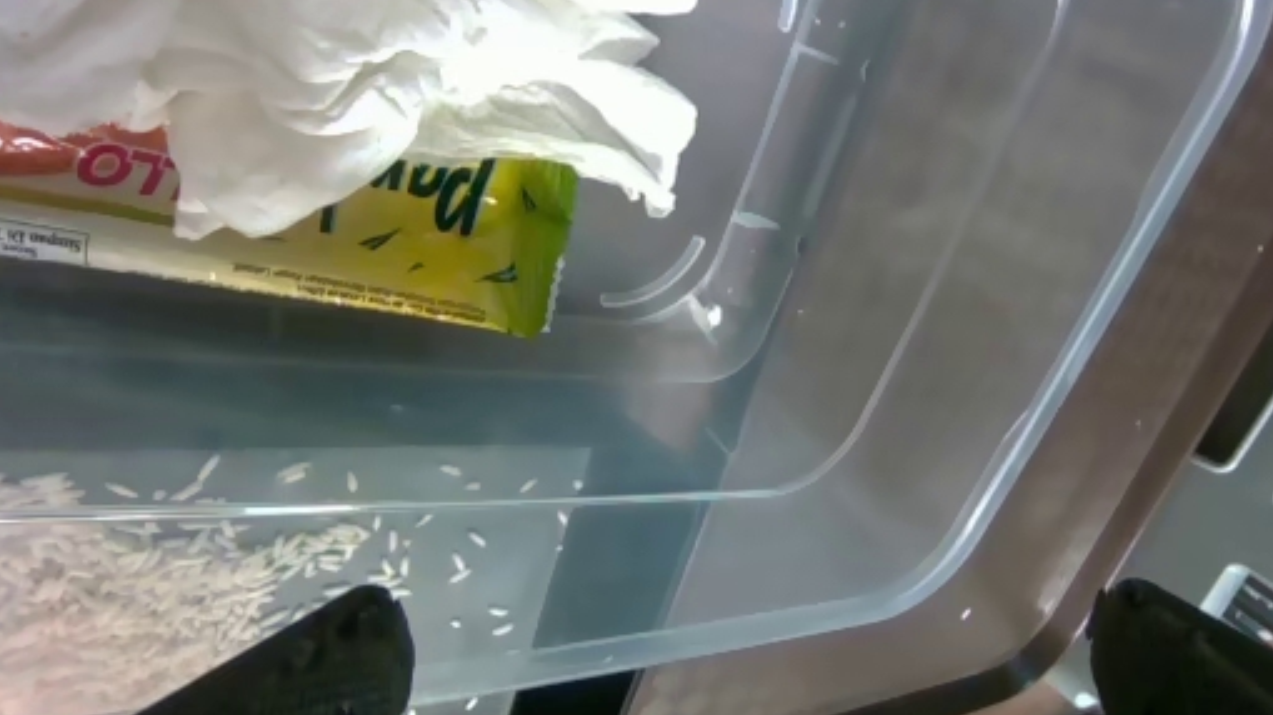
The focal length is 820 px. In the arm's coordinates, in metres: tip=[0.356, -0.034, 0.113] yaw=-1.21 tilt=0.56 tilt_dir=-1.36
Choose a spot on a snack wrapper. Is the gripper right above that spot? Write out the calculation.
Snack wrapper: at (441, 246)
Going straight down, the gripper lands at: (511, 316)
Gap right in the image: about -0.010 m
Gap up in the image: about 0.014 m
Image right, in the arm's axes = (cos(yaw), sin(yaw)) = (cos(-1.21), sin(-1.21)) = (0.353, -0.936)
Image up, in the arm's axes = (-sin(yaw), cos(yaw)) = (0.936, 0.353)
Move = gap right * image right + gap up * image up = -0.010 * (0.353, -0.936) + 0.014 * (0.936, 0.353) = (0.010, 0.014) m
Target = tip + move = (0.356, -0.034) + (0.010, 0.014) = (0.366, -0.020) m
Length of the move = sqrt(0.010^2 + 0.014^2) = 0.017 m
Lined up (within 0.02 m)? 0.017 < 0.02, so yes
